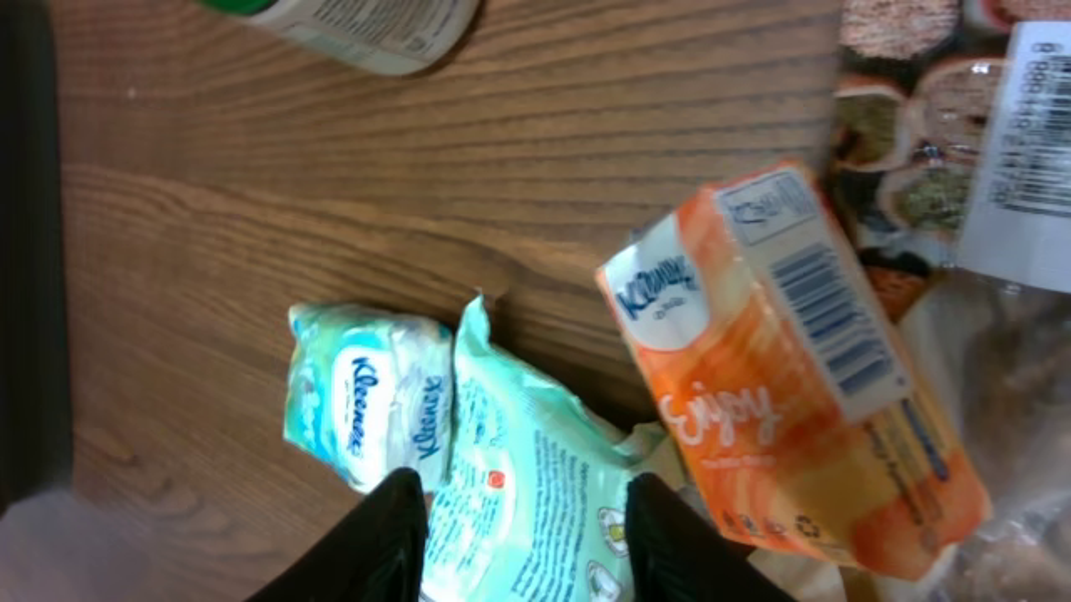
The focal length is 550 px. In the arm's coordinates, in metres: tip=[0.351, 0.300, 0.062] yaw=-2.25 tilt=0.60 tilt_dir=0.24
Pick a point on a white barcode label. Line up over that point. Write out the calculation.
White barcode label: at (1016, 228)
Going straight down, the gripper lands at: (611, 432)
Error right in the picture ≈ 0.078 m
Error up in the picture ≈ 0.049 m
Picture right, in the arm's axes = (cos(yaw), sin(yaw)) = (cos(-2.25), sin(-2.25)) = (-0.628, -0.778)
Picture up, in the arm's axes = (-sin(yaw), cos(yaw)) = (0.778, -0.628)
Move = error right × picture right + error up × picture up = 0.078 × (-0.628, -0.778) + 0.049 × (0.778, -0.628) = (-0.011, -0.091) m
Target = tip + move = (0.351, 0.300) + (-0.011, -0.091) = (0.340, 0.209) m
Distance to move = √((-0.011)² + (-0.091)²) = 0.092 m
Lined up before the move (within 0.02 m)? 0.092 ≥ 0.02, so no
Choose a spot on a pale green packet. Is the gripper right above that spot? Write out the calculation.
Pale green packet: at (370, 392)
Going straight down, the gripper lands at: (611, 432)
Error right in the picture ≈ -0.077 m
Error up in the picture ≈ 0.000 m
Picture right, in the arm's axes = (cos(yaw), sin(yaw)) = (cos(-2.25), sin(-2.25)) = (-0.628, -0.778)
Picture up, in the arm's axes = (-sin(yaw), cos(yaw)) = (0.778, -0.628)
Move = error right × picture right + error up × picture up = -0.077 × (-0.628, -0.778) + 0.000 × (0.778, -0.628) = (0.048, 0.060) m
Target = tip + move = (0.351, 0.300) + (0.048, 0.060) = (0.399, 0.360) m
Distance to move = √(0.048² + 0.060²) = 0.077 m
Lined up (within 0.02 m)? 0.077 ≥ 0.02, so no
